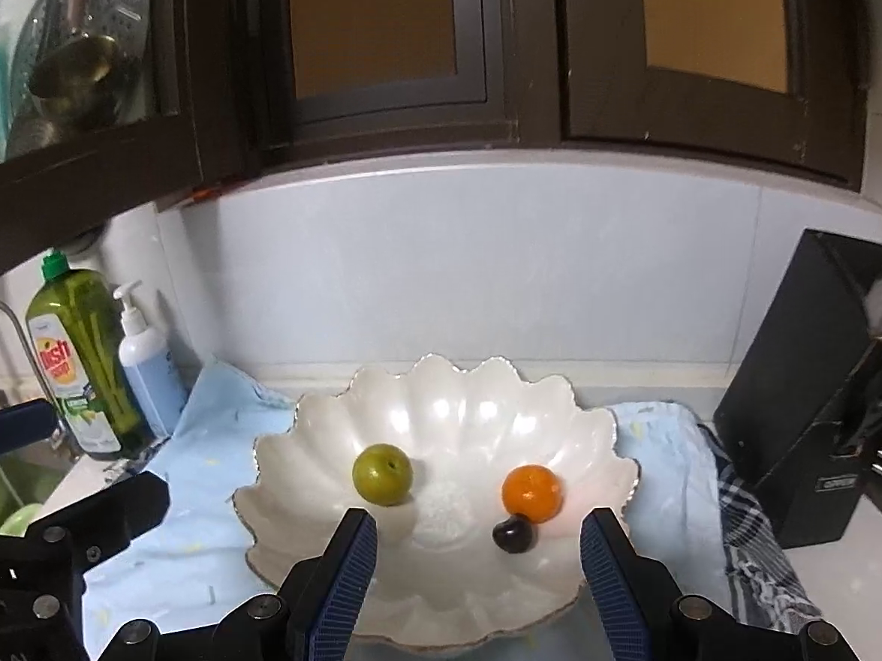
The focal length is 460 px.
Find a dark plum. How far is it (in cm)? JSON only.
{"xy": [514, 535], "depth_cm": 30.8}
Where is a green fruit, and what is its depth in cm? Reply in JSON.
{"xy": [382, 472], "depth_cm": 34.0}
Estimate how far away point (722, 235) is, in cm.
35.6
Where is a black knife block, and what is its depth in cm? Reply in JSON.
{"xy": [817, 393], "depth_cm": 24.2}
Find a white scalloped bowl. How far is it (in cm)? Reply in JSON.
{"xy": [441, 387], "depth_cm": 42.6}
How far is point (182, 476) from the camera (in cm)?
40.0
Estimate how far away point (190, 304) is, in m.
0.430
